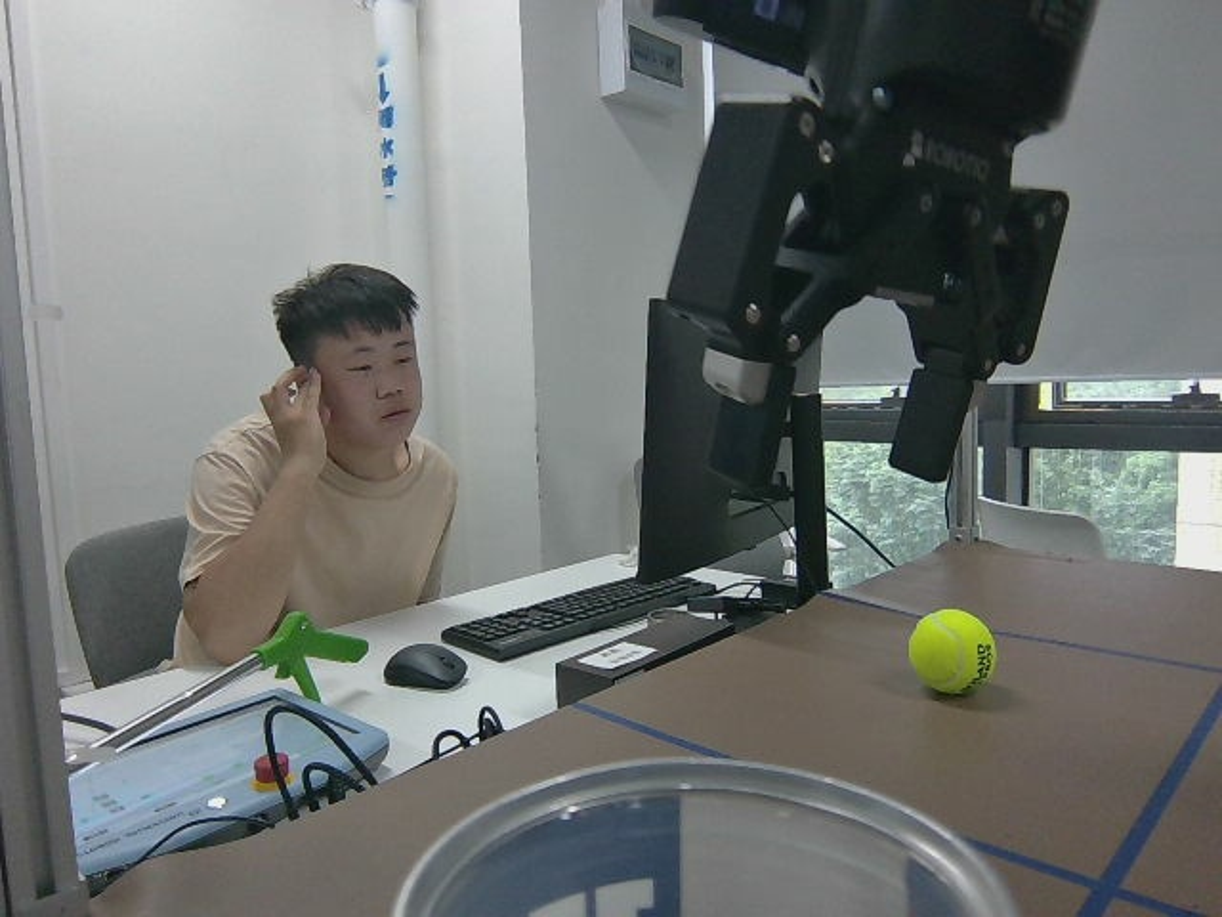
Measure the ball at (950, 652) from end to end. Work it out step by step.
Real size: about 6.6 cm
Endpoints: (909, 652), (995, 652)
Size in pixels = 995 - 909 = 86 px
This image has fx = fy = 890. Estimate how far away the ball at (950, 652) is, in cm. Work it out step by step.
Depth = focal length * real size / size in pixels = 890 * 6.6 / 86 = 68.3 cm
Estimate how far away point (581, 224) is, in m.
2.44
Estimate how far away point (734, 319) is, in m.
0.24
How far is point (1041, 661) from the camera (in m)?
0.79
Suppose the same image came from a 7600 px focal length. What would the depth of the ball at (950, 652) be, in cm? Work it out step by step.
Depth = focal length * real size / size in pixels = 7600 * 6.6 / 86 = 583.3 cm
